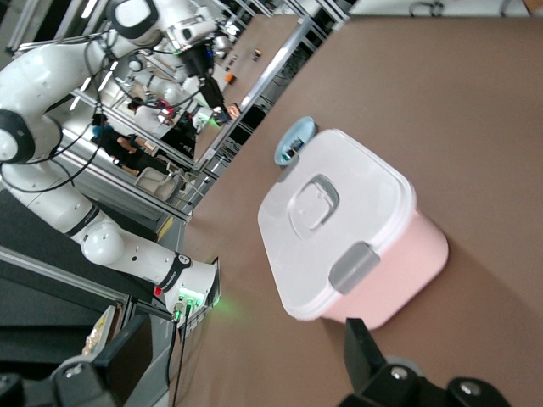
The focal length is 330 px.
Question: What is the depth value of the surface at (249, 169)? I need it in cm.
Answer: 132.5 cm.

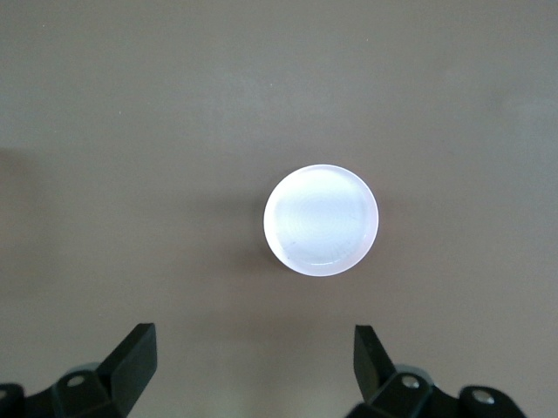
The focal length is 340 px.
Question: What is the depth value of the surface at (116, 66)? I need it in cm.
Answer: 51.6 cm.

